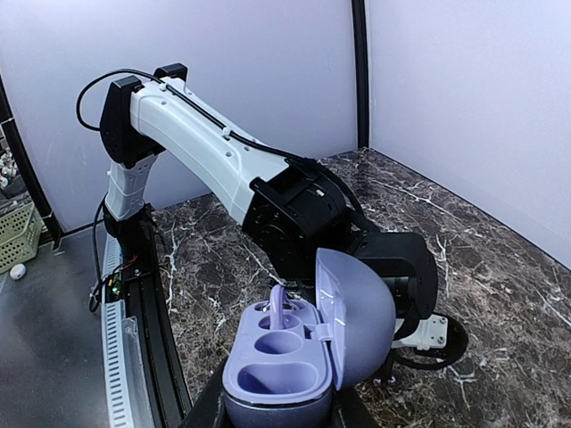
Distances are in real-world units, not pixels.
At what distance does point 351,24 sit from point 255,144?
79.7 cm

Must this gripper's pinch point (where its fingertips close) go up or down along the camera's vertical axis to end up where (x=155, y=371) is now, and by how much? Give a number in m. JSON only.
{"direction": "down", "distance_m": 0.182}

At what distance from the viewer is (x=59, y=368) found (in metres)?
0.380

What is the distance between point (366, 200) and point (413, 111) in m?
0.313

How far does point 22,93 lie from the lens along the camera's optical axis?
0.523 metres

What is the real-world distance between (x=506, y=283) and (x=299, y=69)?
0.751 m

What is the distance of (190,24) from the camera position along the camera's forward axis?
633mm

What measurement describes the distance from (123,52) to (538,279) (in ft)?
3.336

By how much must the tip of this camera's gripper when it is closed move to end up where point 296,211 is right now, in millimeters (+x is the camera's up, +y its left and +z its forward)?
(54, -15, 141)

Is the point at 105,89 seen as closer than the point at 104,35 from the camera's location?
No

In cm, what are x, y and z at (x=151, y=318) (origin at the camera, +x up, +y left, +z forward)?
(-17.9, 21.6, 47.3)

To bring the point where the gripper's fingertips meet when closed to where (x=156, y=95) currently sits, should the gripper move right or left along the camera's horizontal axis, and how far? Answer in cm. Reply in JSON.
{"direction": "left", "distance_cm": 12.5}

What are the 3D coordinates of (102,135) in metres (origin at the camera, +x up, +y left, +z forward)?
(0.101, 0.223, 0.337)

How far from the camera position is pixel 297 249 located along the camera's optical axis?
0.234 m

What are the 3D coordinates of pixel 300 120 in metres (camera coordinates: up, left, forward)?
(0.284, -0.070, 0.896)

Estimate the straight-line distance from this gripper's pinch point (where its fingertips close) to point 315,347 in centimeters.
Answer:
2.6

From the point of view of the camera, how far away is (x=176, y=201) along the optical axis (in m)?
0.832

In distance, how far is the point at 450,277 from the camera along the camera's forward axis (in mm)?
472

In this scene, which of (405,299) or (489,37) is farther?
(489,37)

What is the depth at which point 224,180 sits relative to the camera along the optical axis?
0.851ft

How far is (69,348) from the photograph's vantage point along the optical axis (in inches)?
16.42

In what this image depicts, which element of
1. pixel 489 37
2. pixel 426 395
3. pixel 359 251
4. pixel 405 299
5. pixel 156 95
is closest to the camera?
pixel 405 299

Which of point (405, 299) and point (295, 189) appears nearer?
point (405, 299)

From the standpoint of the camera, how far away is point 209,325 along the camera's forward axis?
45.6 centimetres

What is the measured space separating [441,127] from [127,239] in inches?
31.37

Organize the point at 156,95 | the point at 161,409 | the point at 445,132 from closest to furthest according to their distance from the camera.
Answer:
the point at 156,95 < the point at 161,409 < the point at 445,132

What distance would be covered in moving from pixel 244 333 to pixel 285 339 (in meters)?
0.012
